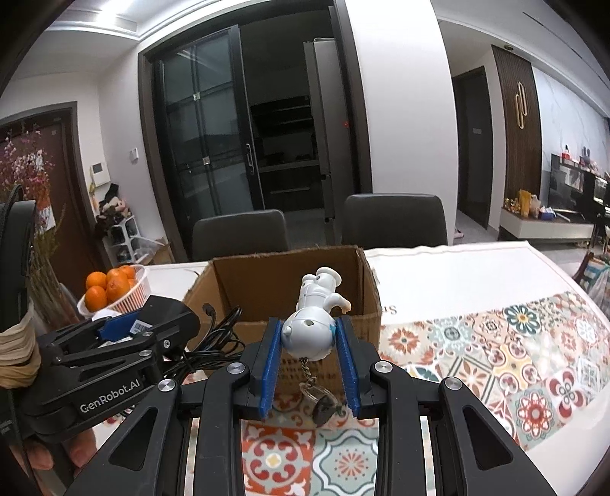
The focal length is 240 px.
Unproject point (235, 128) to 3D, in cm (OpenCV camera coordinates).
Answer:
(-48.5, -89.1, 132.2)

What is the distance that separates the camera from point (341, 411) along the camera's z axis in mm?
260

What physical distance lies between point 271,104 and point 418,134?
97.96 inches

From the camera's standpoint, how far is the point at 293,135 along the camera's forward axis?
2.992 m

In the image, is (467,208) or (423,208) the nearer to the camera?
(423,208)

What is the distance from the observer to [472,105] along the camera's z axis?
1978 millimetres

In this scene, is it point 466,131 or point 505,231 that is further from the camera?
point 466,131

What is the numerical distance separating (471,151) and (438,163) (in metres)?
2.067

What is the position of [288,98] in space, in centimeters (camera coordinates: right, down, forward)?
(-28.1, -229.4, 269.9)

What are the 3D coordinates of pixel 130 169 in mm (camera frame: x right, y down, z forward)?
(-1434, -746, 1376)

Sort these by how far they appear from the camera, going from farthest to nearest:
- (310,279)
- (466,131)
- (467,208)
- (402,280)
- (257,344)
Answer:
(467,208), (466,131), (402,280), (310,279), (257,344)

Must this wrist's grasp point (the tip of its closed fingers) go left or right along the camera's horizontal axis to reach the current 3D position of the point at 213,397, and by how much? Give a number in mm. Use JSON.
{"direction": "left", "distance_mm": 31}

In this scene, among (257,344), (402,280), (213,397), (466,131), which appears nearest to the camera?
(213,397)

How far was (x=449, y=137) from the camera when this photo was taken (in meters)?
1.111

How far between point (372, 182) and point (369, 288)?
3.982ft

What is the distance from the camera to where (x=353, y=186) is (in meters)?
1.549

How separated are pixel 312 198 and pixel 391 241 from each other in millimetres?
2660

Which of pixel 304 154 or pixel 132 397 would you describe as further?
pixel 304 154

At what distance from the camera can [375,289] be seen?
0.787 ft

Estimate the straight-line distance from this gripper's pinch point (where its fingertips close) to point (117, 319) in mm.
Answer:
153

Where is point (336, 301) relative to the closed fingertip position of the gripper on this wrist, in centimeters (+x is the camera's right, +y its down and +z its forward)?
(1.4, -1.5, -0.2)

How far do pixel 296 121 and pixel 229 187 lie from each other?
2035 mm

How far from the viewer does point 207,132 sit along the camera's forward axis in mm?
1342

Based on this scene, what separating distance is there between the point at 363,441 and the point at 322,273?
0.752 ft

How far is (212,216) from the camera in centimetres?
165.7

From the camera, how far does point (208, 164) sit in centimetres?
145.8

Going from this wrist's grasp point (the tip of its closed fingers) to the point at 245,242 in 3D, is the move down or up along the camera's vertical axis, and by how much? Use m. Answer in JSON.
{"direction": "up", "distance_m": 0.104}
